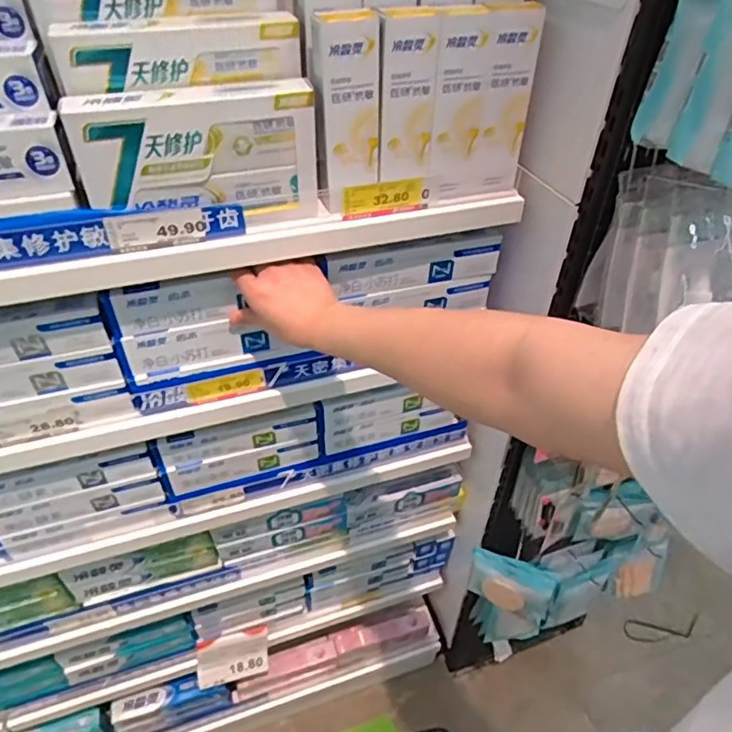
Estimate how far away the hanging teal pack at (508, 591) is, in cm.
94.0
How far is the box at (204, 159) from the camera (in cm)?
55.0
